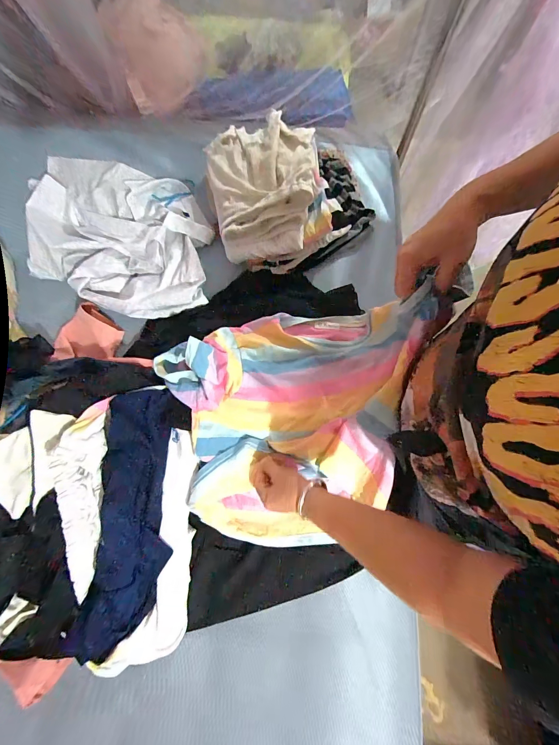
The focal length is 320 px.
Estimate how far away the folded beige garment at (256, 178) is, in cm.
64.7
